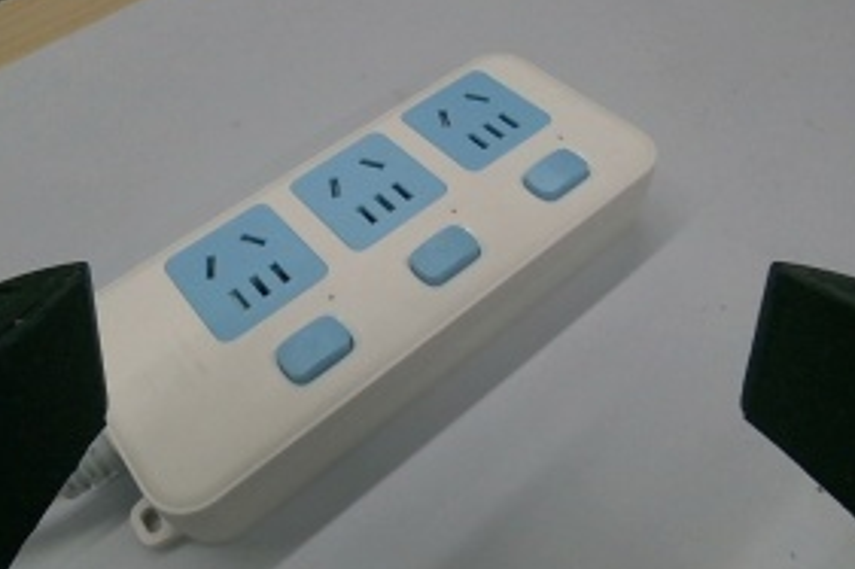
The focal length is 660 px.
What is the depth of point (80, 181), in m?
0.243
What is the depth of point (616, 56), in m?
0.255
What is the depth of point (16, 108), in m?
0.270
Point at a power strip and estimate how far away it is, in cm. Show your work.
Position in the image: (384, 269)
Opposite edges: (117, 450), (591, 103)
Apparent span = sqrt((591 - 117)**2 + (450 - 103)**2) = 587 px
True span ~ 16.3 cm
Depth = focal length * true span / apparent span = 660 * 16.3 / 587 = 18.3 cm
